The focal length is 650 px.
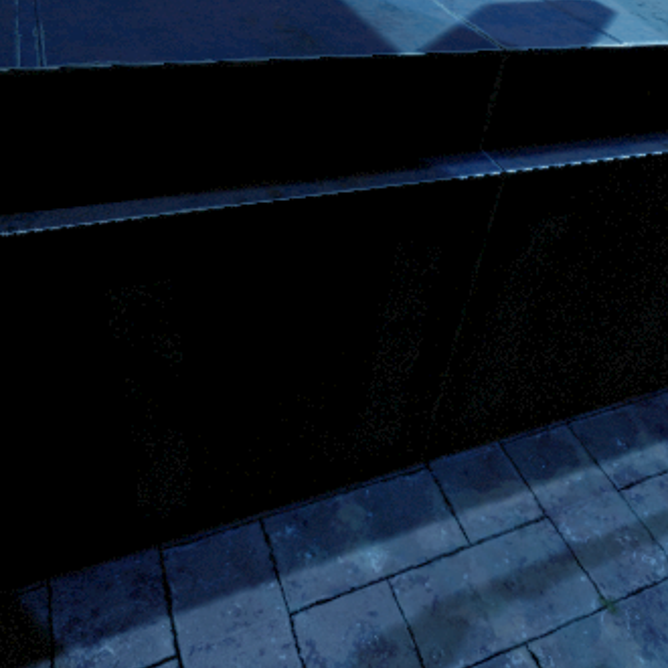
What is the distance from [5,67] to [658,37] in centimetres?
212

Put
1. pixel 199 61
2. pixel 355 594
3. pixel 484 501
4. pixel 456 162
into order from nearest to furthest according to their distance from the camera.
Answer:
pixel 199 61, pixel 456 162, pixel 355 594, pixel 484 501

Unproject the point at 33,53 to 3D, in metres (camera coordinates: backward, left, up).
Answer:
(-1.56, 0.74, 0.70)

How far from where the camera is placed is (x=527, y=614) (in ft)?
9.15

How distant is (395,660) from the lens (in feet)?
8.63

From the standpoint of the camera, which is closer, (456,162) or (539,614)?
(456,162)

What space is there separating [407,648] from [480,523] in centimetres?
64

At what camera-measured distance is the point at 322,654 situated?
103 inches

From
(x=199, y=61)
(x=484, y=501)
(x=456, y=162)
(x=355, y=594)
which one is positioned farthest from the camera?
(x=484, y=501)

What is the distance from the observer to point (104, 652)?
8.46 ft

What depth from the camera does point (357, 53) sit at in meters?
1.77

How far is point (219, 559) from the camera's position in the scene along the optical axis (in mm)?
2845

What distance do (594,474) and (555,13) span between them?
2197mm

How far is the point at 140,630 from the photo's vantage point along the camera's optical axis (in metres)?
2.64

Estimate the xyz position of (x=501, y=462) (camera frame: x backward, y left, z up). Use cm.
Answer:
(-328, -84, -61)

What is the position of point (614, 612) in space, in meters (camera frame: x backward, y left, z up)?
(-2.82, -1.17, -1.13)

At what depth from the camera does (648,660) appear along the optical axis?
2.70 metres

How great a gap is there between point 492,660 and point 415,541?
53 centimetres

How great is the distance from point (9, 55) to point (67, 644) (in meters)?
2.07

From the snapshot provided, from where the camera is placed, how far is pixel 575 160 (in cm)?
218

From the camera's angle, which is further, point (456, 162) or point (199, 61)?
point (456, 162)

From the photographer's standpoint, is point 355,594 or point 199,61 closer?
point 199,61

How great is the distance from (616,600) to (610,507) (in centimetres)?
44
